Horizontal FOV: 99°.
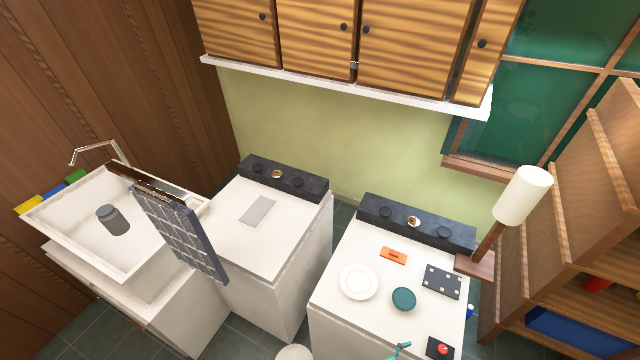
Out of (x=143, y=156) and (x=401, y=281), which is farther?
(x=143, y=156)

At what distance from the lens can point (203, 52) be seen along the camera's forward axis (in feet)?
7.885

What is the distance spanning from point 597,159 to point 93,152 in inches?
113.10

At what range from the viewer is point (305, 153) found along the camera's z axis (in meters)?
2.757

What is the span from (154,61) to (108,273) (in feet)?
5.092

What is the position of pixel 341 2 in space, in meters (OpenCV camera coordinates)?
(0.108, -0.888, 1.367)

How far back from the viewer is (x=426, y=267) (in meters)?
1.323

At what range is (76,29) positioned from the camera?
5.205ft

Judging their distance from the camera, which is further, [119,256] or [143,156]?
[143,156]

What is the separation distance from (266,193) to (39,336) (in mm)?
1910

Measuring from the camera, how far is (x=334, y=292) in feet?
4.144

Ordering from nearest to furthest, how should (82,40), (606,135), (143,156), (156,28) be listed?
(606,135), (82,40), (156,28), (143,156)

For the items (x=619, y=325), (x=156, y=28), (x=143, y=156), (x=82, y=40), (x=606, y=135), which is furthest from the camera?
(x=143, y=156)

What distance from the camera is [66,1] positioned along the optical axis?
1.513 meters

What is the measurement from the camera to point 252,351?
6.268 feet

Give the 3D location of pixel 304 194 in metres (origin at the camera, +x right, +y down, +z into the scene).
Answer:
(-0.093, 0.087, 1.647)

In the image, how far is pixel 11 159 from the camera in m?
1.505

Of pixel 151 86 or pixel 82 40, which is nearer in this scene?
pixel 82 40

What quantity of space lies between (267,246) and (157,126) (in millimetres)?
1521

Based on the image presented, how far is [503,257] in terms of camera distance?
76.88 inches

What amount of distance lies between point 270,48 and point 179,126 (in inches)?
47.37

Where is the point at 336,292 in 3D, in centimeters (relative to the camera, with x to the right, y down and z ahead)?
(7.6, 52.0, 126.3)

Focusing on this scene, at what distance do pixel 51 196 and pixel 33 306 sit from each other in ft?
2.678
